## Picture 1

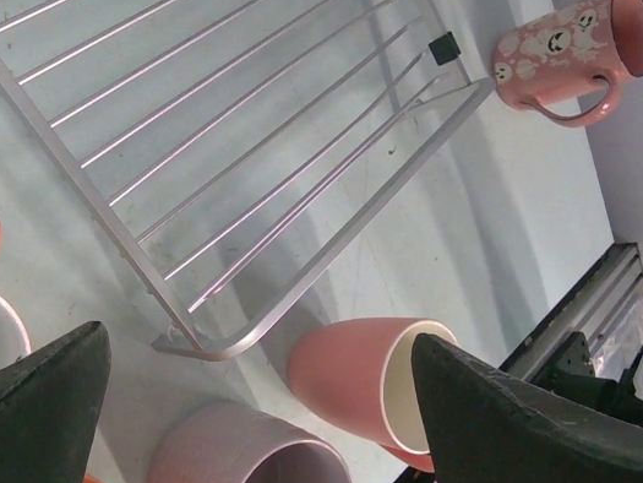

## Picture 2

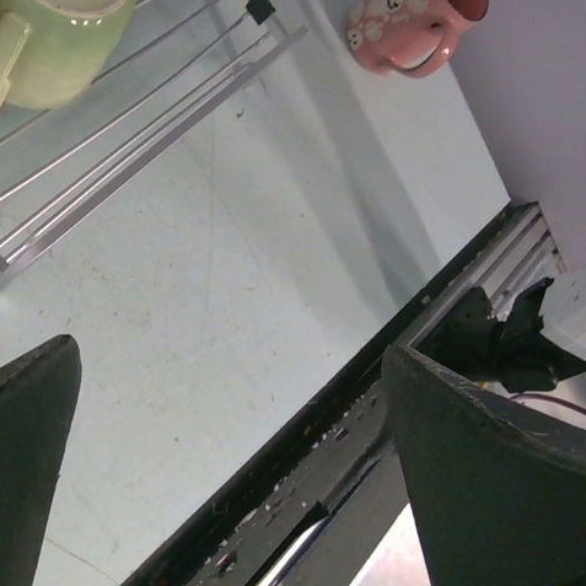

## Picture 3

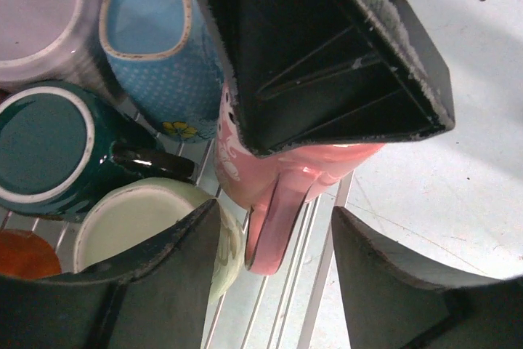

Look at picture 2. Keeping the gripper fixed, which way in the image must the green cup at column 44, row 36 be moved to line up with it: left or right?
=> Right
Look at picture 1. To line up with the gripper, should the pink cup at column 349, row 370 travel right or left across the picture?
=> Left
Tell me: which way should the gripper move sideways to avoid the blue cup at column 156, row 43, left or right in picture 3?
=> Right
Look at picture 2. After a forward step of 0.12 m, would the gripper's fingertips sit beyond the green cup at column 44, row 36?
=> No
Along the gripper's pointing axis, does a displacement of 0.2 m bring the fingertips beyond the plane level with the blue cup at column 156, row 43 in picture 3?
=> Yes
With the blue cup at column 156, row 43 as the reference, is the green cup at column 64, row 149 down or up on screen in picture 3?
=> Down
